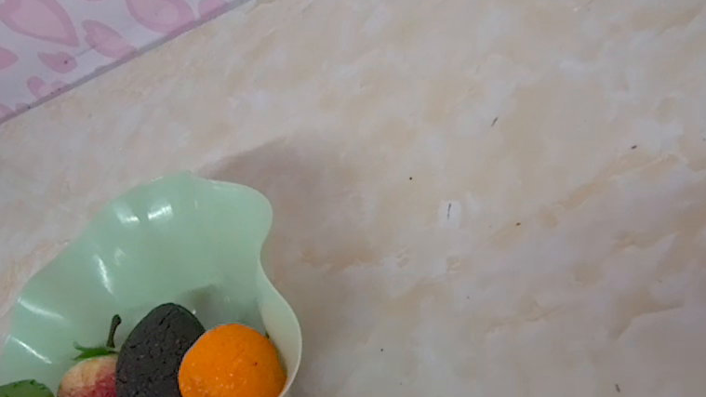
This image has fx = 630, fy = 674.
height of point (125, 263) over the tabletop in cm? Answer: about 4.3 cm
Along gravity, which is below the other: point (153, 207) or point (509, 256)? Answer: point (509, 256)
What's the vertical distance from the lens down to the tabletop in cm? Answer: about 23.8 cm
